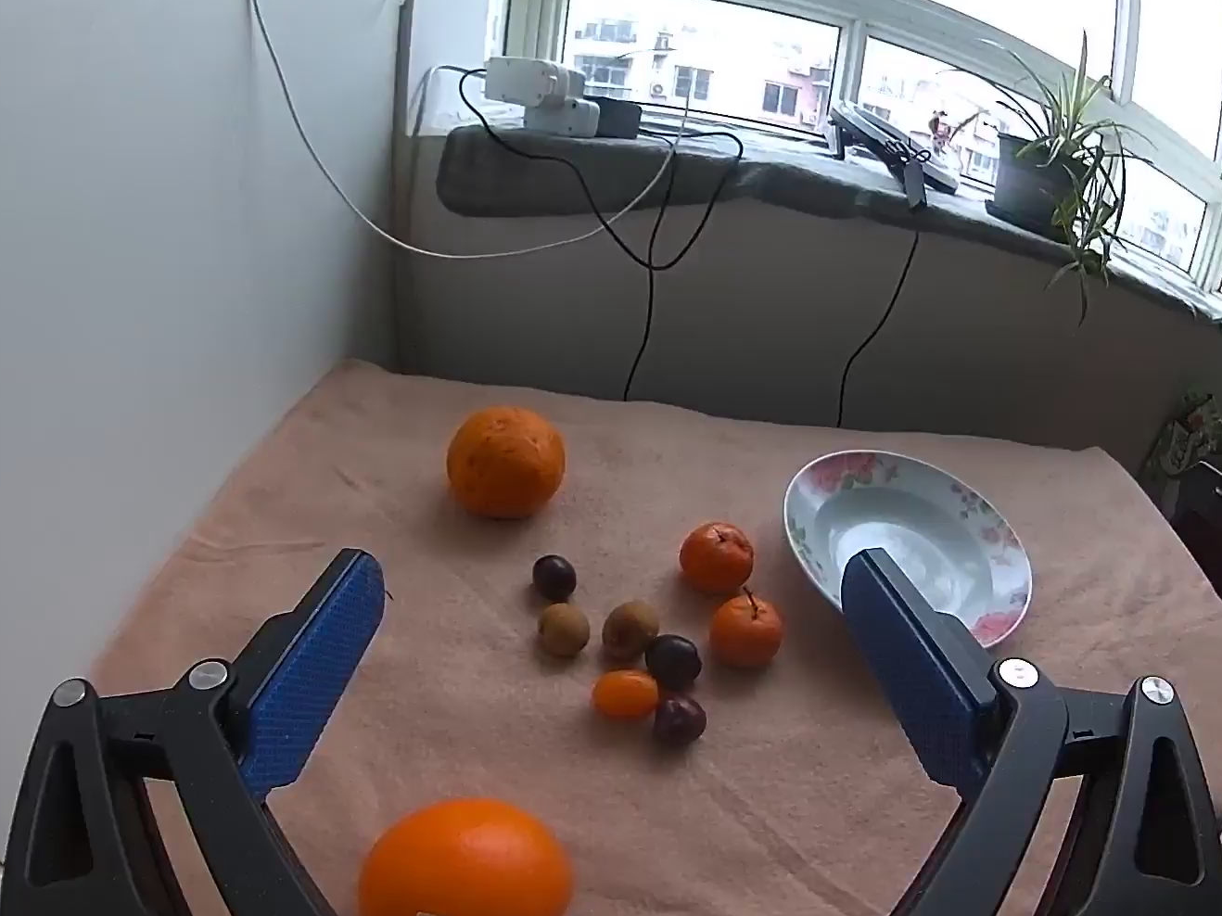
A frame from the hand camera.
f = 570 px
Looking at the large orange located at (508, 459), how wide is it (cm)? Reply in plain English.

7.1 cm, roughly.

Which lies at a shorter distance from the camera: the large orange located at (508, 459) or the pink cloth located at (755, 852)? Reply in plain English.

I'd say the pink cloth.

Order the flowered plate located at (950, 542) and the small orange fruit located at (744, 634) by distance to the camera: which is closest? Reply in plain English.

The small orange fruit is closer to the camera.

